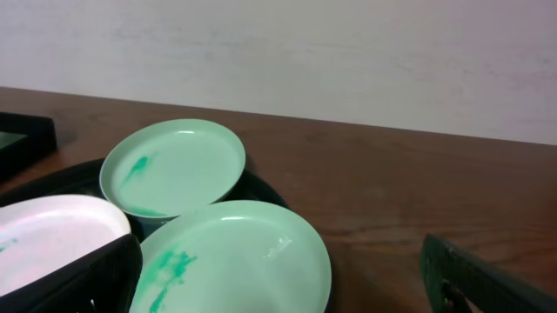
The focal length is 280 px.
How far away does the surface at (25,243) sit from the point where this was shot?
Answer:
28.6 cm.
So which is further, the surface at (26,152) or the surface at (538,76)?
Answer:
The surface at (538,76).
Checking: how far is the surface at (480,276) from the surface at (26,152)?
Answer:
52.5 cm.
